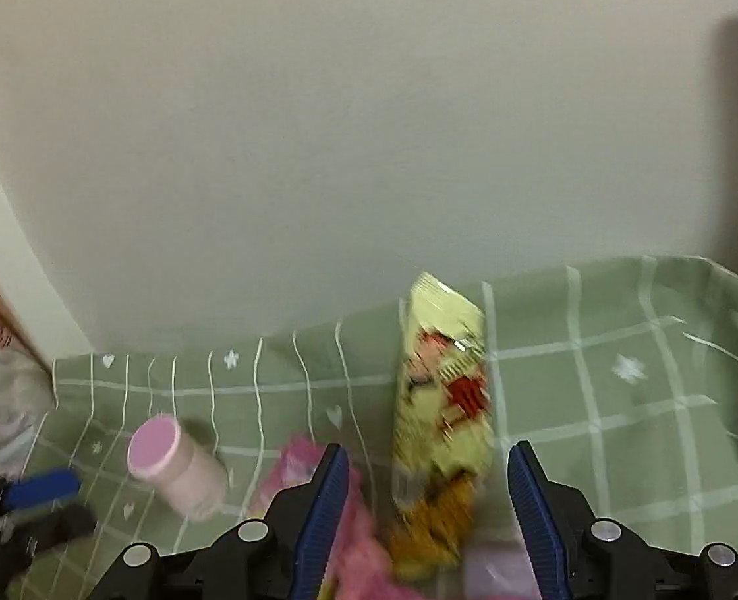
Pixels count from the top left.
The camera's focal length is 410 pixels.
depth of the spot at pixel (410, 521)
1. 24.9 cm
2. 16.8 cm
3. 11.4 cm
2

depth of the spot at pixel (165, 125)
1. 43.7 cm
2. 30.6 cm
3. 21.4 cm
3

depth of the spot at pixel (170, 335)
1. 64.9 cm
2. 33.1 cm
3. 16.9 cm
2

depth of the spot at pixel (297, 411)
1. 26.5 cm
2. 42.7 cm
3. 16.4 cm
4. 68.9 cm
1

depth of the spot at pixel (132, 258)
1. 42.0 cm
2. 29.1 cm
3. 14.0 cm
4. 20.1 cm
2

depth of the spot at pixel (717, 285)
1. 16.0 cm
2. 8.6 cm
1

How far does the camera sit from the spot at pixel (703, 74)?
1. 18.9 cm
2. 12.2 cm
2

